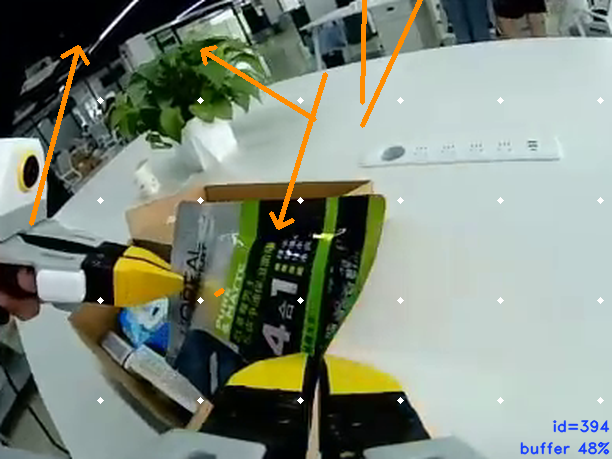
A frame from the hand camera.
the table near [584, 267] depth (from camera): 22 cm
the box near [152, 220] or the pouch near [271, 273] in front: the pouch
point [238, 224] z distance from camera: 16 cm
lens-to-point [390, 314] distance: 29 cm
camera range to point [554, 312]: 21 cm
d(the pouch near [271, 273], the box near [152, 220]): 38 cm
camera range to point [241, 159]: 71 cm
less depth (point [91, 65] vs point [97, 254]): point [97, 254]
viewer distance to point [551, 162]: 32 cm
